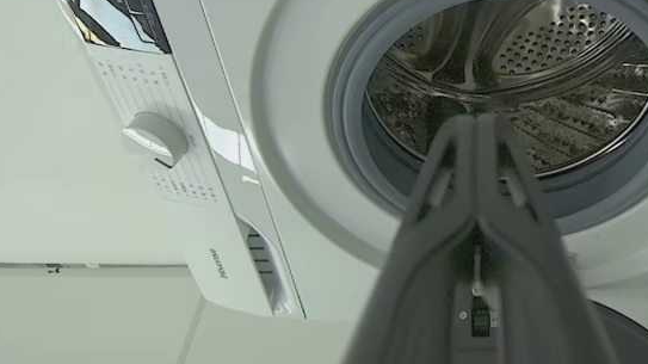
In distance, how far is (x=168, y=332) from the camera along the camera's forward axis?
168.7 cm

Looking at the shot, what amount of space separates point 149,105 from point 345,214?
218 millimetres

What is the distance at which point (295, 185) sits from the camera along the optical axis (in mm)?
618

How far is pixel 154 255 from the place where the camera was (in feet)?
5.870

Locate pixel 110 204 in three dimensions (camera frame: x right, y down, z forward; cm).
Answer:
(-51.6, 4.6, 164.8)

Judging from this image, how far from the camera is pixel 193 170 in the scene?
0.619 m

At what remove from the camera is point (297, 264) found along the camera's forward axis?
2.276ft

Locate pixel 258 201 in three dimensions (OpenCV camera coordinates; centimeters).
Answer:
(-6.3, 1.7, 63.0)

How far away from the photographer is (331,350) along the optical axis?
1.540 m

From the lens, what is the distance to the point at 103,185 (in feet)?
5.254

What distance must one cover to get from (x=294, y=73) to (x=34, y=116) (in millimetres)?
1116

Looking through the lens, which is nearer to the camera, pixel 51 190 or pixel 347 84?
pixel 347 84

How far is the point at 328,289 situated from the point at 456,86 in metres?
0.383

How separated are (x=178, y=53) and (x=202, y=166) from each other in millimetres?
134

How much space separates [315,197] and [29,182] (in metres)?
1.216

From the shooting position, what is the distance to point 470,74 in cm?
88.2

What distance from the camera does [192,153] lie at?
1.977 feet

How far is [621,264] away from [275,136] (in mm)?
406

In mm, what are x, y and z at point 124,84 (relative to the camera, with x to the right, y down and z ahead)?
(-170, -88, 560)
